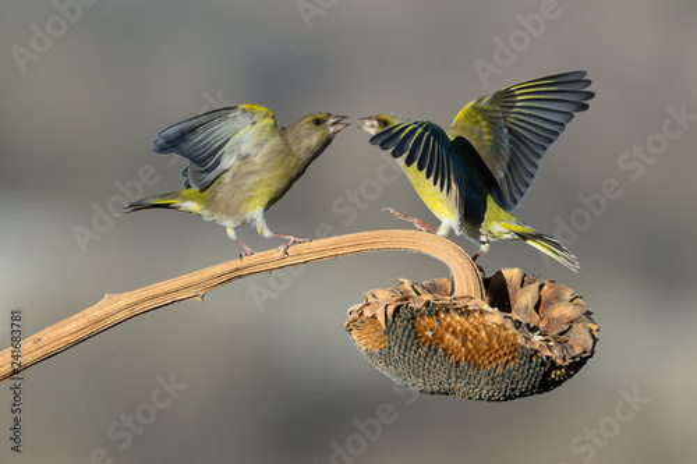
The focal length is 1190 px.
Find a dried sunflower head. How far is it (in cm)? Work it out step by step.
Position in the image: (477, 336)
Edges: (349, 333), (597, 339)
Size in pixels = sqrt((597 - 349)^2 + (339 - 333)^2) = 248 px
True size: about 12.8 cm
Distance from the camera = focal length * true size / size in pixels = 1190 * 12.8 / 248 = 61.4 cm
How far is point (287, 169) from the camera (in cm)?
81.2
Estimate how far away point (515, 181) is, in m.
0.821
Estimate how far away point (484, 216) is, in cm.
80.8
